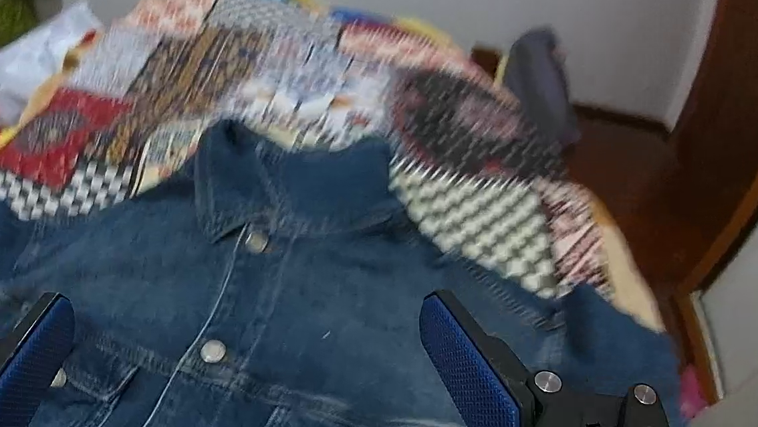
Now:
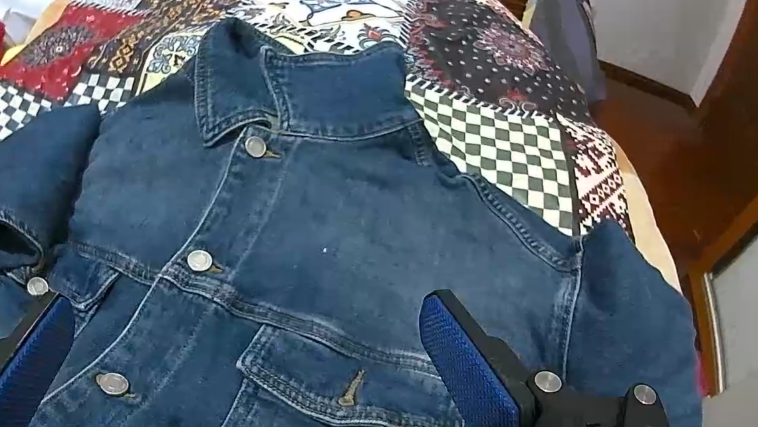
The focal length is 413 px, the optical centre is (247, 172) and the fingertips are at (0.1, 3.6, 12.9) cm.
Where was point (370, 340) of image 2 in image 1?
[373, 412]
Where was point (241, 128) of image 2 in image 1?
[242, 226]
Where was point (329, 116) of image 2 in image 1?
[322, 210]
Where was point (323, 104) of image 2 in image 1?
[316, 198]
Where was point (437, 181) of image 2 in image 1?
[424, 262]
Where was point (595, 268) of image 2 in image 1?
[575, 324]
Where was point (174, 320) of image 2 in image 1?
[195, 407]
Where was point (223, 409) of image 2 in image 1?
out of view
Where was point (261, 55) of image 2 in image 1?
[256, 154]
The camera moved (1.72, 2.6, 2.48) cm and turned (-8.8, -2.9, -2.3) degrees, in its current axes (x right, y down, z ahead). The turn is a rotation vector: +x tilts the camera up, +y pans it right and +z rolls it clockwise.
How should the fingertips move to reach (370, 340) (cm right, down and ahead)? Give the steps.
In image 1: (373, 412)
Lens distortion: too large to triangulate
Estimated depth ~ 22.1 cm
Right of the camera ~ 7.2 cm
Down from the camera ~ 9.9 cm
Offset = (right, down, depth) - fingertips = (7.2, 9.9, 22.1) - (0.1, 3.6, 12.9) = (7.1, 6.3, 9.2) cm
Would the fingertips close on that exact spot? no
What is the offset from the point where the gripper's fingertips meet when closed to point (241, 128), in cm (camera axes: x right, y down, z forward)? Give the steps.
In image 1: (242, 226)
Lens distortion: small
With the camera's turn undone = (242, 226) rotated by (8.8, 2.9, 2.3) degrees = (262, 162)
Shift in y = 162 - 128 = 34 px
Pixels from centre = 162 - 172 = -10 px
Depth = (focal length * move down - pixels from centre * move ahead) / shift = (413 * 2.6 - (-10) * 2.48) / 34 = (1073.8 - (-24.8)) / 34 = 1098.6 / 34 = 32.3 cm
Right of the camera = (x - centre x) * depth / focal length = (241 - 247) * 32.3 / 413 = -0.5 cm
Down from the camera = (y - centre y) * depth / focal length = (128 - 172) * 32.3 / 413 = -3.4 cm
Offset = (right, down, depth) - fingertips = (-0.5, -3.4, 32.3) - (0.1, 3.6, 12.9) = (-0.6, -7.0, 19.4) cm
Would the fingertips close on that exact spot? no
